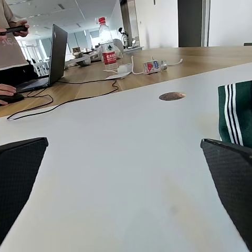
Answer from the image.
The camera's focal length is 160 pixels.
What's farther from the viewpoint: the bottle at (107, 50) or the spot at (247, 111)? The bottle at (107, 50)
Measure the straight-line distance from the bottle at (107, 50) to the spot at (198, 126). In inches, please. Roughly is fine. 27 in
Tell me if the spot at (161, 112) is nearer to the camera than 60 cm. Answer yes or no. Yes
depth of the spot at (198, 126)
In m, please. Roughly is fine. 0.20 m
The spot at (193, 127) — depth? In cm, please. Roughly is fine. 20 cm
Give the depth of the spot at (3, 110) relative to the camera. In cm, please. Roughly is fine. 46 cm
